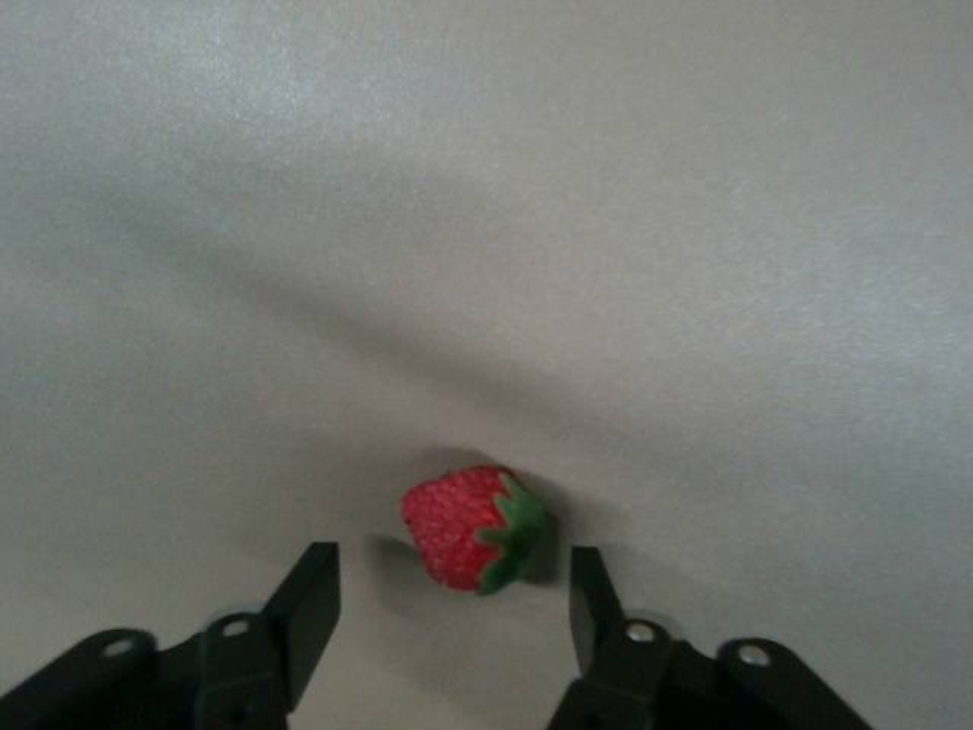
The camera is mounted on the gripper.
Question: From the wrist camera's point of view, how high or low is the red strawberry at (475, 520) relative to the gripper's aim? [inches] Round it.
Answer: 1 inch up

